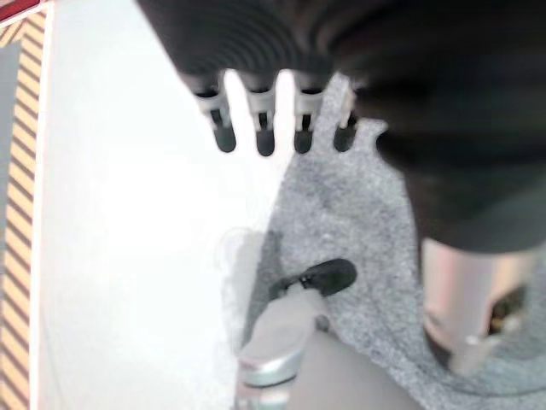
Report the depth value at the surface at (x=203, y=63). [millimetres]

65

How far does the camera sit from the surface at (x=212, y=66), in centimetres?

6.6

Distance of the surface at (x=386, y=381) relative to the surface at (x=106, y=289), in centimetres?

68.5

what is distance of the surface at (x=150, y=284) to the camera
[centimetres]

64.3

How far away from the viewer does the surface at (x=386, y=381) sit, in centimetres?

17.9

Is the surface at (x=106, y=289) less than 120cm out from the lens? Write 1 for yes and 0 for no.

1

